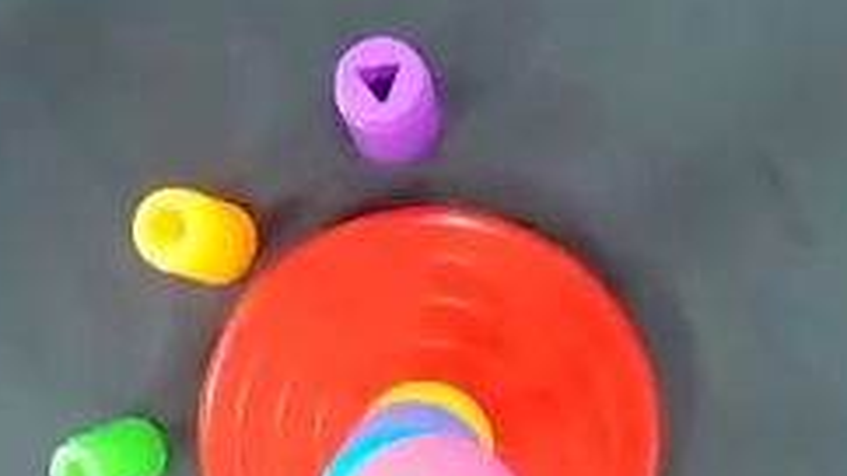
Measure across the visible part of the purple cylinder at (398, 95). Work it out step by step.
Real span ≈ 3.1 cm
Edge pixels: (344, 122), (431, 79)
Span in the image = √((431 - 344)² + (122 - 79)²) = 97 px
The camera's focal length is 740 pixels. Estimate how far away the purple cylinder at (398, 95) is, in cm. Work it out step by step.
Distance = focal length × real span / span in the image = 740 × 3.1 / 97 = 23.6 cm
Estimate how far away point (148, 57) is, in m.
0.284
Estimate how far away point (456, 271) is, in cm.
25.5
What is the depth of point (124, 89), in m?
0.284
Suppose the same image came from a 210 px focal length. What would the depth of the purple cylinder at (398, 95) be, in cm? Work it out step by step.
Distance = focal length × real span / span in the image = 210 × 3.1 / 97 = 6.7 cm
